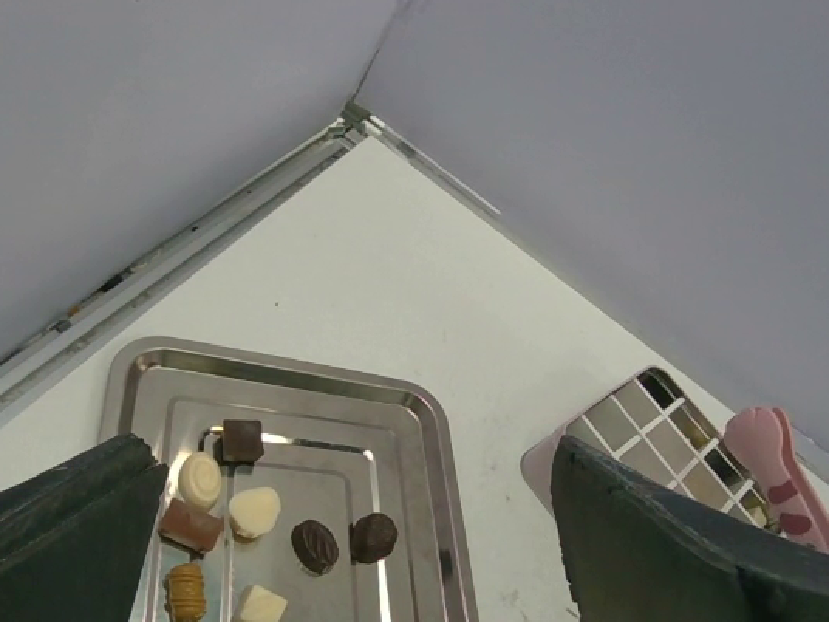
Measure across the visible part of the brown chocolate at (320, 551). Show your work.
Real span ≈ 3.5 cm
Endpoints: (295, 527), (334, 565)
Apparent span = sqrt((334 - 295)^2 + (565 - 527)^2) = 54 px
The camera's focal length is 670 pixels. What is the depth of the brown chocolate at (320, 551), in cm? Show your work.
Distance = focal length * real span / apparent span = 670 * 3.5 / 54 = 43.4 cm
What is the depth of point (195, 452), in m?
0.45
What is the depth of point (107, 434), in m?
0.43
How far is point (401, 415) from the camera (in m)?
0.54
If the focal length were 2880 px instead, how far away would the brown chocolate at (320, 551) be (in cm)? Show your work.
Distance = focal length * real span / apparent span = 2880 * 3.5 / 54 = 186.7 cm
